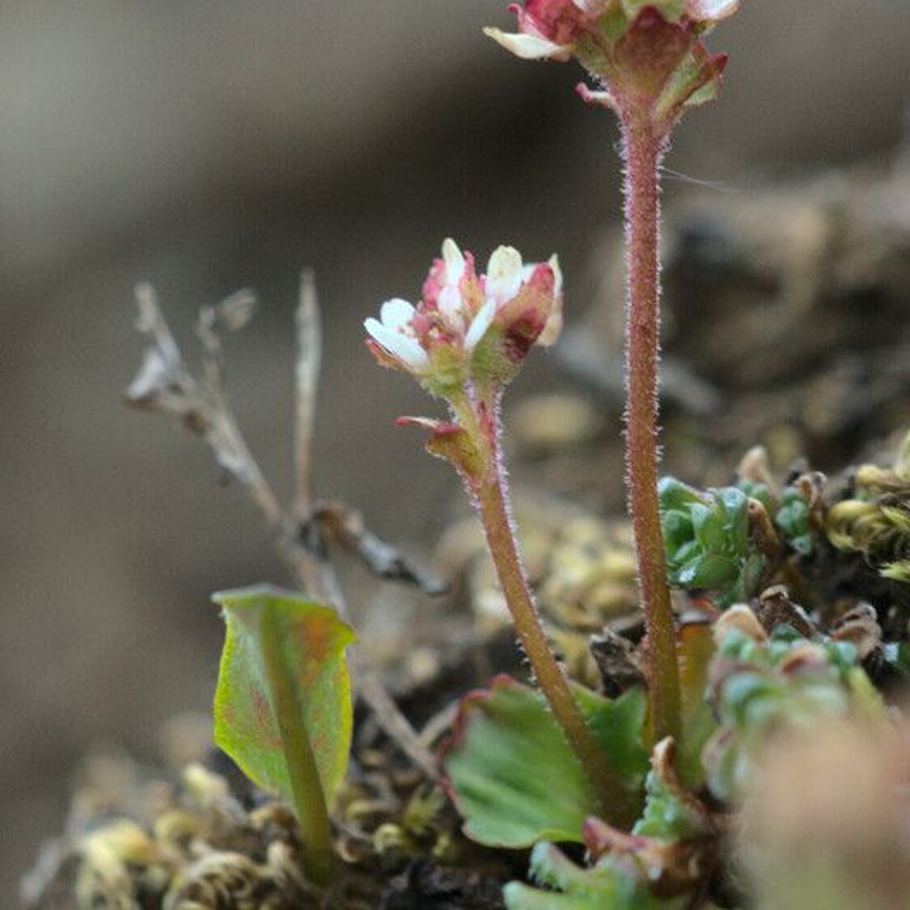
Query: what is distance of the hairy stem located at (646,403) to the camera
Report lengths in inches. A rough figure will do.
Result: About 4 in.
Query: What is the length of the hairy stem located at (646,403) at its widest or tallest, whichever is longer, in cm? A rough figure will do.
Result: About 3 cm.
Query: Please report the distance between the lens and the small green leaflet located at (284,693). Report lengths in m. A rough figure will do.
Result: About 0.09 m.
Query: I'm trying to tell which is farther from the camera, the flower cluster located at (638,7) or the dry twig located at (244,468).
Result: The dry twig.
